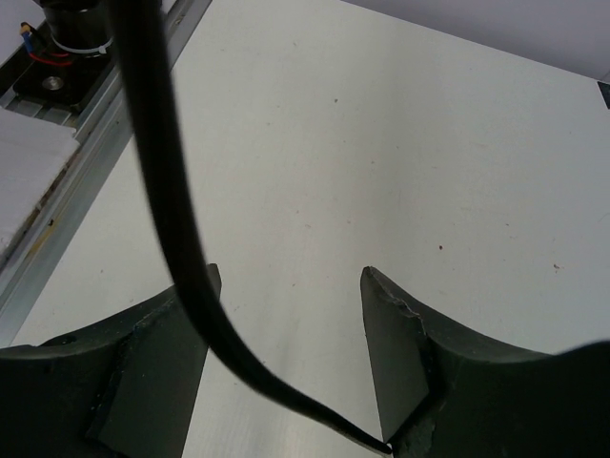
Q: What's the depth to the point at (51, 322)?
A: 290 millimeters
Q: Need the closer of the point at (351, 404) and the point at (512, 258) to the camera.
A: the point at (351, 404)
Q: The point at (351, 404) from the point at (291, 85), distance?
A: 384 millimeters
Q: How far off is the point at (314, 137) from whoever took this picture?
A: 447 millimeters
Q: How far does the point at (427, 240) lie from the point of view of this shot?
A: 404 millimeters
Q: Of the point at (291, 85) and the point at (358, 188), which has the smaller depth?
A: the point at (358, 188)
Q: The point at (358, 188) is how far from the point at (427, 240)?
A: 95 millimeters
